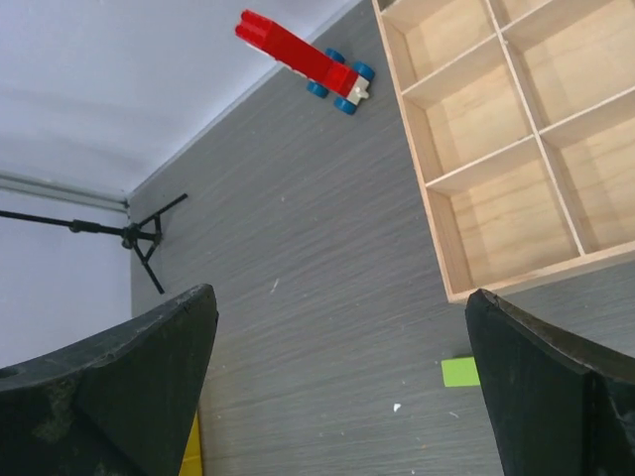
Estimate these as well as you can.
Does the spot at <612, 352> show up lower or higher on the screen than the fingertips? Lower
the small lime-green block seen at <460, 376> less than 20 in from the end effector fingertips Yes
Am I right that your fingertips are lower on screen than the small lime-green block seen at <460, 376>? No
